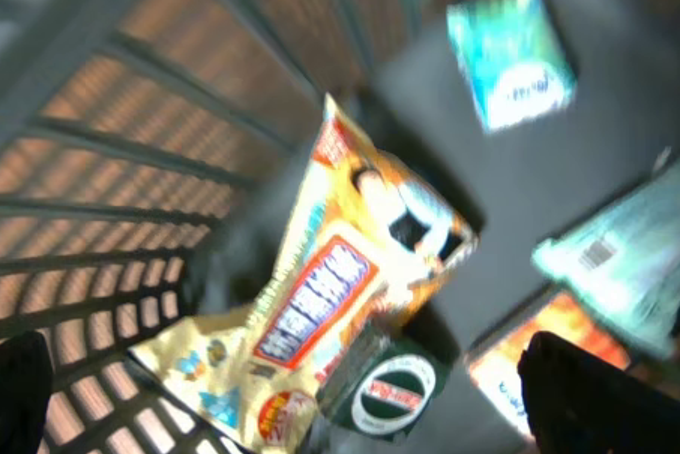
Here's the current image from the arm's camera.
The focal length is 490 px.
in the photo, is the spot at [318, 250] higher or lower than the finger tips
higher
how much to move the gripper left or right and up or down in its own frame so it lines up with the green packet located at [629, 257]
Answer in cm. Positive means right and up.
+19.2, -7.9
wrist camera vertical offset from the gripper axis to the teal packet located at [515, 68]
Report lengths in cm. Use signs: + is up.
+1.0
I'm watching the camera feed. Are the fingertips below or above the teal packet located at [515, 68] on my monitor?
below
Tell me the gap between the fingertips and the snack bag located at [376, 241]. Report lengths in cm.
19.8
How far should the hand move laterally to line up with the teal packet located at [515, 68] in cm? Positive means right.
+13.8
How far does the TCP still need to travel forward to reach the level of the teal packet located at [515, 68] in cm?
21.8
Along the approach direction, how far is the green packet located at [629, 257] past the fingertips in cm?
15.2
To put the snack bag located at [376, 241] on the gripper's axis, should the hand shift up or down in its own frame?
down
